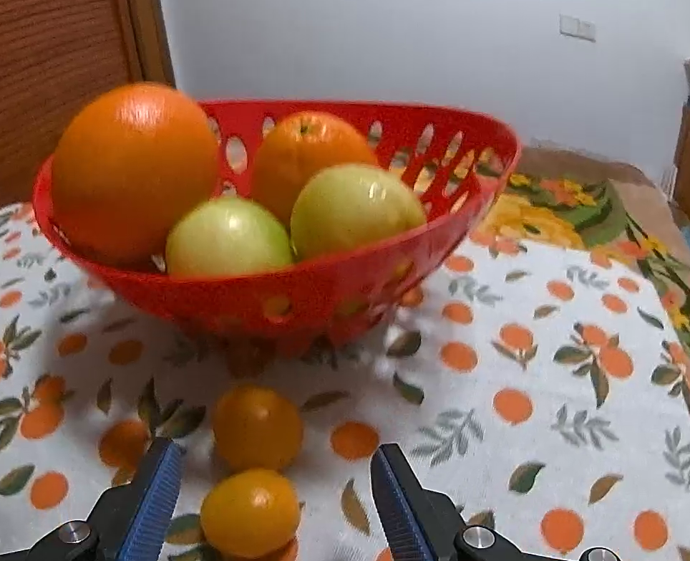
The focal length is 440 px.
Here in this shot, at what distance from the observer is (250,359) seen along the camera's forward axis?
0.730ft

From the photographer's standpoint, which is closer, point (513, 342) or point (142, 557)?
point (142, 557)

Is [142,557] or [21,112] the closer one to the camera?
[142,557]

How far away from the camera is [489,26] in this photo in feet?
5.40

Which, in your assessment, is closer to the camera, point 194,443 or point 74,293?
point 194,443

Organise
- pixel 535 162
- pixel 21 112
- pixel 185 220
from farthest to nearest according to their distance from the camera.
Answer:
pixel 535 162, pixel 21 112, pixel 185 220

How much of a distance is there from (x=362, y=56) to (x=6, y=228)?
1858mm

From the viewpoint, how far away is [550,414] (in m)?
0.20

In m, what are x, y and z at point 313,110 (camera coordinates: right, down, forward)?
(-0.020, -0.127, 0.313)

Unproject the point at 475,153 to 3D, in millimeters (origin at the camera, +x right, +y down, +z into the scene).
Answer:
(76, -73, 238)

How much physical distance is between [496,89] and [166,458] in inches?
82.39

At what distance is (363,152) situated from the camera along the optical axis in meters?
0.24

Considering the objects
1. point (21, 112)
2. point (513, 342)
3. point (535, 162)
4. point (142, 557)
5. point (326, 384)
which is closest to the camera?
point (142, 557)

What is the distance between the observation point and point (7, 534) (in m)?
0.13

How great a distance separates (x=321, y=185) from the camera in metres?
0.17

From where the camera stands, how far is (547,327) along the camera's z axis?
24.6cm

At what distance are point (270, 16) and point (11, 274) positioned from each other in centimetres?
199.1

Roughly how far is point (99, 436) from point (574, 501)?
0.728 ft

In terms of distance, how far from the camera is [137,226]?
17.0cm

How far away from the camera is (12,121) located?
2.365 ft

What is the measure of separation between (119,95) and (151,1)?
2.21 metres

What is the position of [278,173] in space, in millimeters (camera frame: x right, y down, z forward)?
(-34, -58, 230)

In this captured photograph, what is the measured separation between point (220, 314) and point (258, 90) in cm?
221.0
